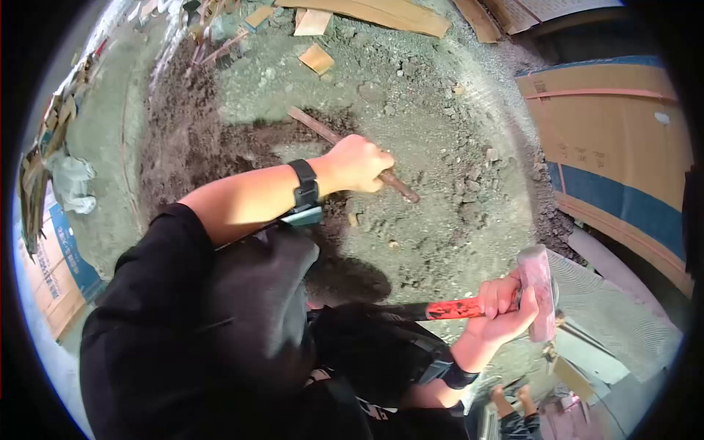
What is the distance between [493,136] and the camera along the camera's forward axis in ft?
1.486

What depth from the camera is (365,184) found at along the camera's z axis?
1.030 feet

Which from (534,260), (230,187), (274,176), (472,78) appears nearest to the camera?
(534,260)

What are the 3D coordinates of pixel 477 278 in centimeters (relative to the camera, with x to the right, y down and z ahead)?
(38.5, 17.6, 62.9)

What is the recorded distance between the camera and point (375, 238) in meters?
0.562

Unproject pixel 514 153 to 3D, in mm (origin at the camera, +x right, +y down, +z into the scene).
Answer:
(413, -183, 467)

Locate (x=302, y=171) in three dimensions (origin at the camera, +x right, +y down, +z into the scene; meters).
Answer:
(-0.070, -0.066, 0.277)

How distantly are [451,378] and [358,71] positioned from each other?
58.9cm

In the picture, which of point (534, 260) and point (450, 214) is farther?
point (450, 214)

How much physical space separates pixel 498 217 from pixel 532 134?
0.260 meters

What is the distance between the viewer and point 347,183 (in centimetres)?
31.1

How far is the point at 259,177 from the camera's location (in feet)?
0.758

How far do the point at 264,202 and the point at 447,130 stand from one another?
42.0cm

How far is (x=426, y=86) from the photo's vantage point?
405 millimetres

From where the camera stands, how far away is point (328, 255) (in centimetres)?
59.1

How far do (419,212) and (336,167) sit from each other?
12.23 inches

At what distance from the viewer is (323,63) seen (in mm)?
402

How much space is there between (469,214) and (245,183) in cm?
49.7

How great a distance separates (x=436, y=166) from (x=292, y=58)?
16.59 inches

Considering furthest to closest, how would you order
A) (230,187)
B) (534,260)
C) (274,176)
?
(274,176) > (230,187) > (534,260)

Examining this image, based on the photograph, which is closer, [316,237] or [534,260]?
[534,260]

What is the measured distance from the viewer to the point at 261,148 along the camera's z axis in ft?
1.469
